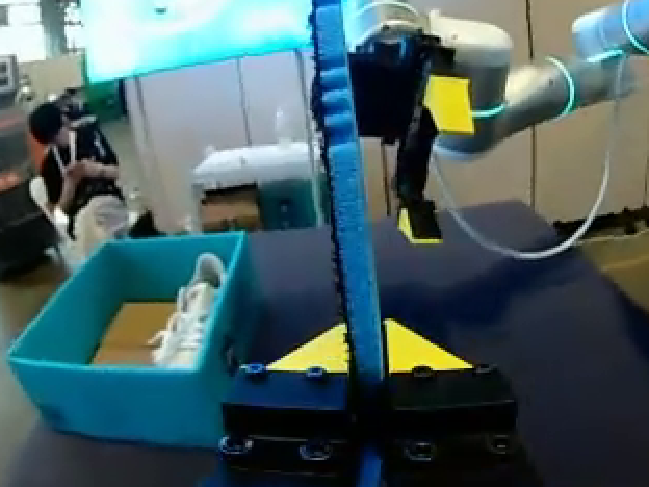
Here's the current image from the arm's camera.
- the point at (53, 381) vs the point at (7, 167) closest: the point at (53, 381)
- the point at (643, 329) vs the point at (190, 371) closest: the point at (190, 371)
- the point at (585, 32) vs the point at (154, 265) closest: the point at (585, 32)
